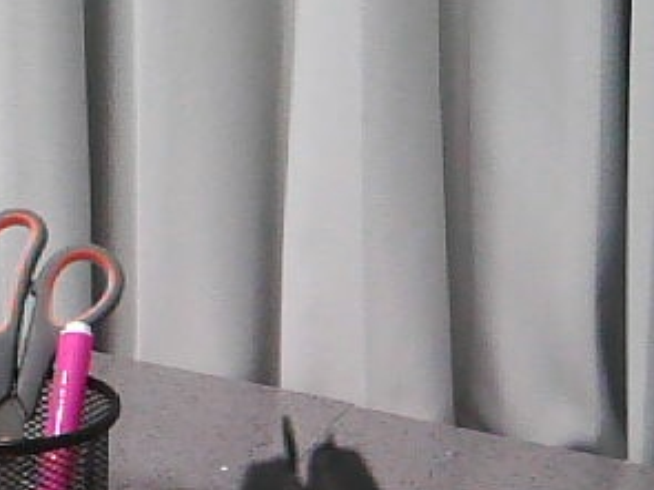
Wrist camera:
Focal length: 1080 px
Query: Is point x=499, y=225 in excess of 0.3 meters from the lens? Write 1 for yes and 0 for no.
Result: 1
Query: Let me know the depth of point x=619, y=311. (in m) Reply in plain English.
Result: Point x=619, y=311 is at a depth of 0.74 meters.
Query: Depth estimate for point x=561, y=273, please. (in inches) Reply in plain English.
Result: In camera coordinates, point x=561, y=273 has a depth of 29 inches.
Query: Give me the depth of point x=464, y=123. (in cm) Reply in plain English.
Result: From the viewpoint of this photo, point x=464, y=123 is 74 centimeters away.
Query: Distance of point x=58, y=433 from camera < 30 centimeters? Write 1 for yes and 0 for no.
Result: 0
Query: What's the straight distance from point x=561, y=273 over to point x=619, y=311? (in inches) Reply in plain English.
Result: A string stretched from point x=561, y=273 to point x=619, y=311 would measure 2 inches.
